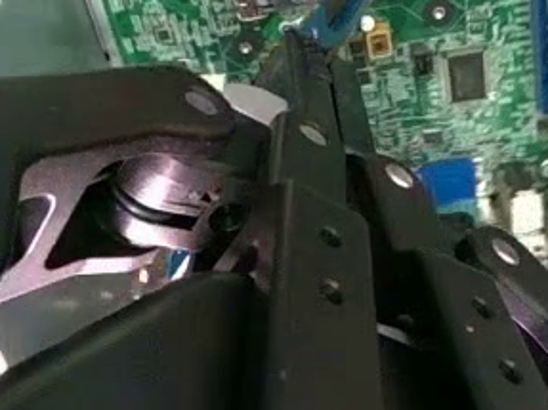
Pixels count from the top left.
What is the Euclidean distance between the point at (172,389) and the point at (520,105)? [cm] 26.3
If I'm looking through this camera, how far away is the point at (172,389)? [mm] 74
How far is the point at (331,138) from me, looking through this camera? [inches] 5.1
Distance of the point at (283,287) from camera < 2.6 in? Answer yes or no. No.
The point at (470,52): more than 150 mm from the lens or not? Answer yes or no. Yes.
